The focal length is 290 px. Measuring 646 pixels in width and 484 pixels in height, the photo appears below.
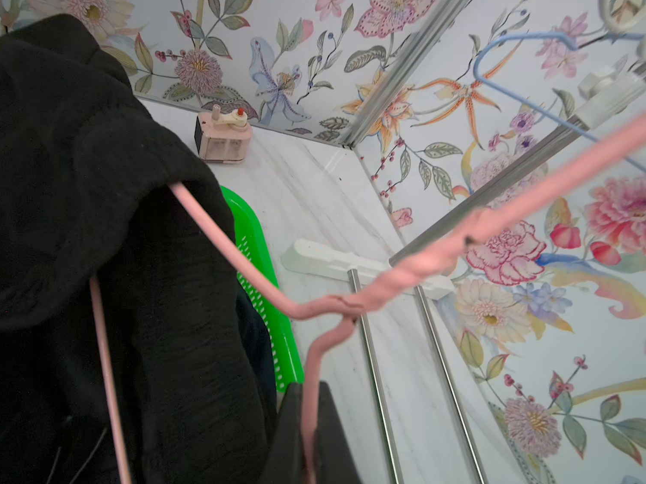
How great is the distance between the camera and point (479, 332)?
616 mm

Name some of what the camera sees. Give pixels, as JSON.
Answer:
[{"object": "pink hanger", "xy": [412, 265]}]

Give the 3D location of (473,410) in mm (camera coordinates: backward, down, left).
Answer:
(-530, 277, -262)

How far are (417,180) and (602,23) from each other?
1.204 feet

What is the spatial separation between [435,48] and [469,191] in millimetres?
323

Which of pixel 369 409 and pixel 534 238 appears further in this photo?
pixel 534 238

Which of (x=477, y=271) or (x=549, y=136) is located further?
(x=477, y=271)

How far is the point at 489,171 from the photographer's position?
0.601 metres

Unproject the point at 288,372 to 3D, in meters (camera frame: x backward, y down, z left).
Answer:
(-0.277, 0.116, 0.035)

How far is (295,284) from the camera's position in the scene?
45.0cm

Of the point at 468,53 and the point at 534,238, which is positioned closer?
the point at 534,238

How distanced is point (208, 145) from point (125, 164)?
16.02 inches

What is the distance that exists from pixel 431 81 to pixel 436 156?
6.47 inches

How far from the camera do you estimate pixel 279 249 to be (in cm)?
47.2

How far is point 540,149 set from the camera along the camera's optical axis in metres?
0.356

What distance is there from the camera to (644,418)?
45.6 cm

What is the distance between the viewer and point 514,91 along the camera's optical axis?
0.565m

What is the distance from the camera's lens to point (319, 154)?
69.5 centimetres
